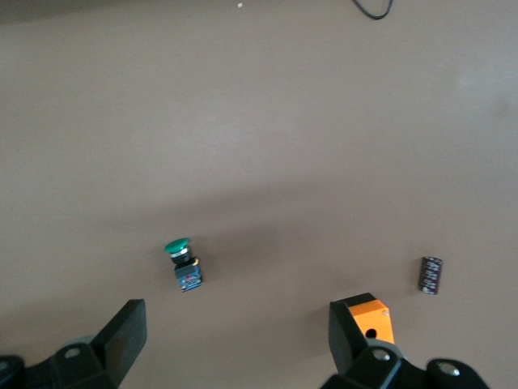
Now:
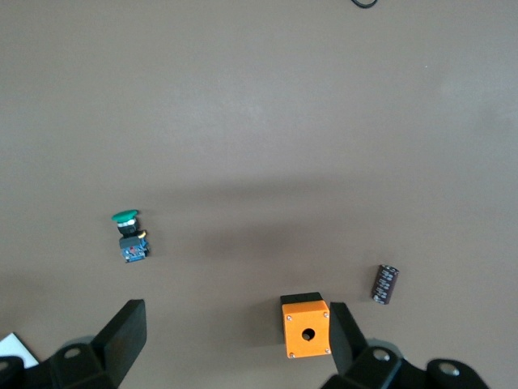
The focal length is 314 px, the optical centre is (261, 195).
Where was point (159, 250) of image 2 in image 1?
[212, 274]
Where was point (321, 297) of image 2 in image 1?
[374, 297]
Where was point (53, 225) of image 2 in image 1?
[105, 265]
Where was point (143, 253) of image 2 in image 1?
[199, 279]
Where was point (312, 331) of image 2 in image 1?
[374, 330]
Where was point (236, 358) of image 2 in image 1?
[299, 370]
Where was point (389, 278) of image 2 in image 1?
[436, 268]
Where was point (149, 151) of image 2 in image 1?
[192, 179]
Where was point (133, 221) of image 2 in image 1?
[185, 250]
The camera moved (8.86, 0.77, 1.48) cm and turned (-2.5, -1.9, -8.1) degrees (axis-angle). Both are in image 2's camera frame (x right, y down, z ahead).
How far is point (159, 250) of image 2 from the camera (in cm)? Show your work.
Match in image 1: (212, 274)
Lens distortion: small
Corrected for the turn = (212, 274) rotated by (2.5, 1.9, 8.1) degrees = (213, 252)
Shift in x = 213 - 159 = 54 px
Pixels from centre = 213 - 261 = -48 px
Depth = (focal length · move right - pixels from centre · move ahead) / shift = (314 · 8.86 - (-48) · 1.48) / 54 = (2782.04 - (-71.04)) / 54 = 2853.08 / 54 = 52.8 cm
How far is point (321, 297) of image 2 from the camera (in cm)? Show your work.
Match in image 1: (374, 297)
Lens distortion: small
Corrected for the turn = (374, 297) rotated by (2.5, 1.9, 8.1) degrees = (370, 299)
Shift in x = 370 - 321 = 49 px
Pixels from centre = 370 - 261 = 109 px
Depth = (focal length · move right - pixels from centre · move ahead) / shift = (314 · 8.86 - 109 · 1.48) / 49 = (2782.04 - 161.32) / 49 = 2620.72 / 49 = 53.5 cm
